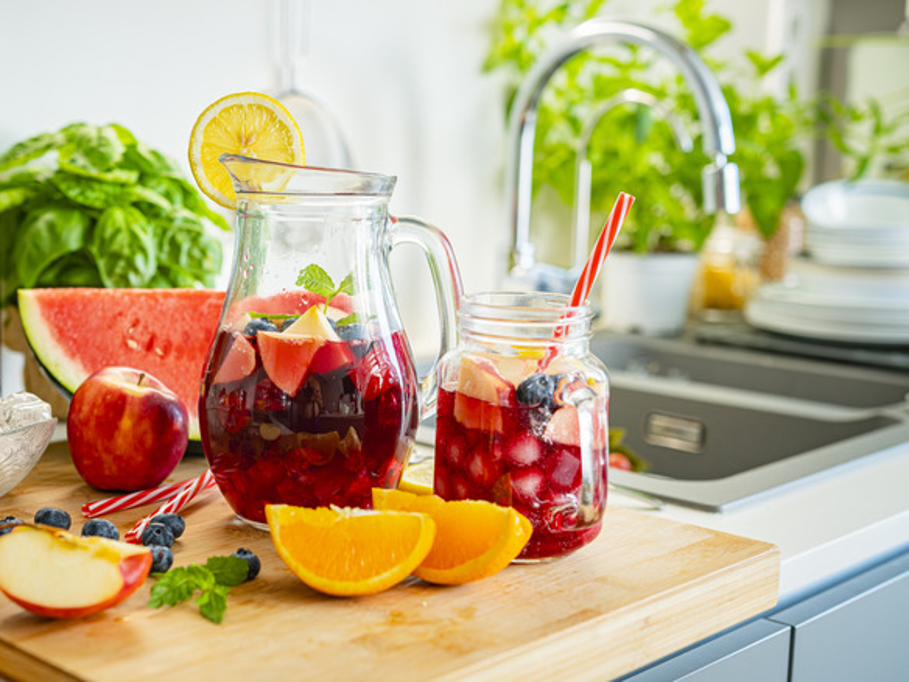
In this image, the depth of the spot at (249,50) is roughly 1.68 meters.
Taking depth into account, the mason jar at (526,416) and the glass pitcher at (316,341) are 0.13 meters apart.
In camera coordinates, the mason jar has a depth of 1.07 meters.
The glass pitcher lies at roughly 1.09 meters from the camera.
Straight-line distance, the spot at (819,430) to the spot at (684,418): 0.15 meters.
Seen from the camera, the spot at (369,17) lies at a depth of 1.78 meters.
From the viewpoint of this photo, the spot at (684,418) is 1.73 meters away.
